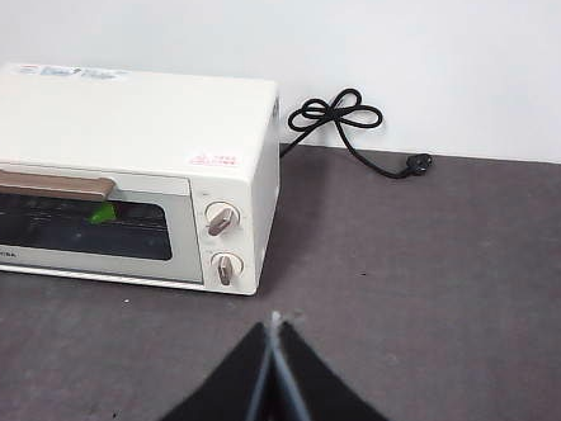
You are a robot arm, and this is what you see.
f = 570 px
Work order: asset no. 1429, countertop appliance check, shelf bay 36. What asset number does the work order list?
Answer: The work order lists asset number 1429.
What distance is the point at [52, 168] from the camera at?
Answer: about 58.6 cm
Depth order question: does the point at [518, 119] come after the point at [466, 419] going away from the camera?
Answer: yes
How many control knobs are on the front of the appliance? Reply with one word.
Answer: Two
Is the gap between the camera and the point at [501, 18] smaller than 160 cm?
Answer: yes
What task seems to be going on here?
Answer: A gripper seems to be getting ready to interact with the toaster oven, perhaps to open it or put something in or take something out.
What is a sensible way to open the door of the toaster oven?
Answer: Grip the brown handle along the top of the door and pull it gently outward and down.
